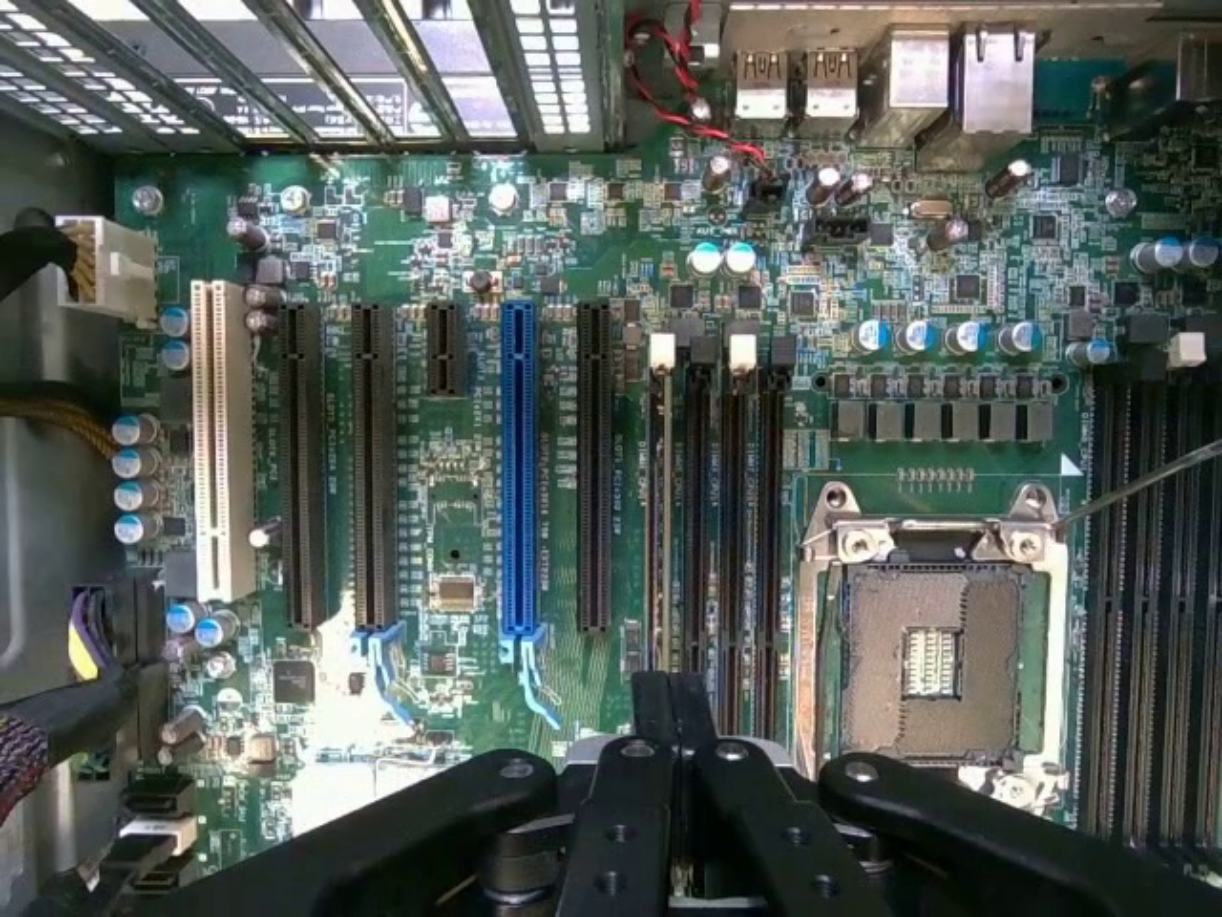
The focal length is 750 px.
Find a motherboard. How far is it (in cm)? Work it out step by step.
Position in the image: (520, 430)
Opposite edges: (126, 494), (1093, 441)
Apparent span = sqrt((1093 - 126)**2 + (494 - 441)**2) = 968 px
Actual span ~ 26.9 cm
Distance = focal length * actual span / apparent span = 750 * 26.9 / 968 = 20.8 cm
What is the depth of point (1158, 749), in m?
0.211
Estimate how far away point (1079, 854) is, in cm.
8.1
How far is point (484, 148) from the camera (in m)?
0.206
